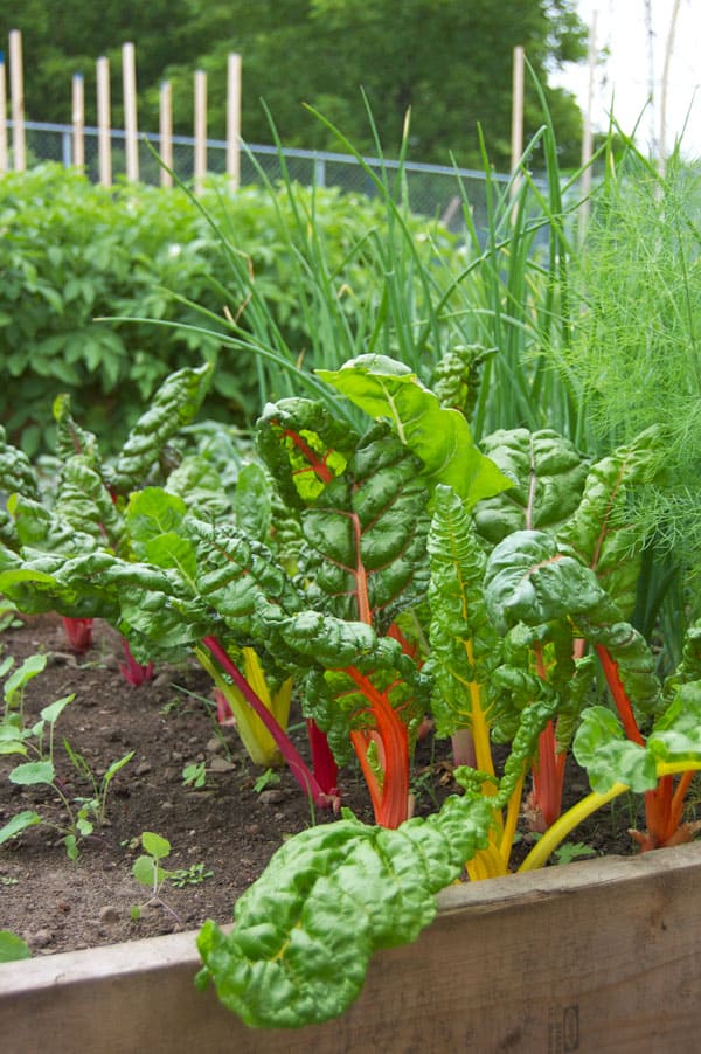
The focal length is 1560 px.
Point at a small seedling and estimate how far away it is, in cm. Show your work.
Position in the image: (160, 874)
Edge pixels: (152, 831), (178, 921)
Apparent size = √((178 - 152)² + (921 - 831)²) = 94 px
Real size ≈ 7.4 cm
Depth = focal length × real size / apparent size = 1560 × 7.4 / 94 = 122.8 cm
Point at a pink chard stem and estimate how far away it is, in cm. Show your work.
Position in the image: (272, 729)
Edge pixels: (207, 637), (330, 808)
Apparent size = √((330 - 207)² + (808 - 637)²) = 211 px
Real size ≈ 18.6 cm
Depth = focal length × real size / apparent size = 1560 × 18.6 / 211 = 137.5 cm
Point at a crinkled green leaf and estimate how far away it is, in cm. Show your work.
Position in the image: (335, 912)
Edge pixels: (219, 996), (485, 802)
Apparent size = √((485 - 219)² + (996 - 802)²) = 329 px
Real size ≈ 22.2 cm
Depth = focal length × real size / apparent size = 1560 × 22.2 / 329 = 105.3 cm
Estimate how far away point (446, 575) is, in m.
1.209
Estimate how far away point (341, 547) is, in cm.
128.2
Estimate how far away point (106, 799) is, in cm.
140.8
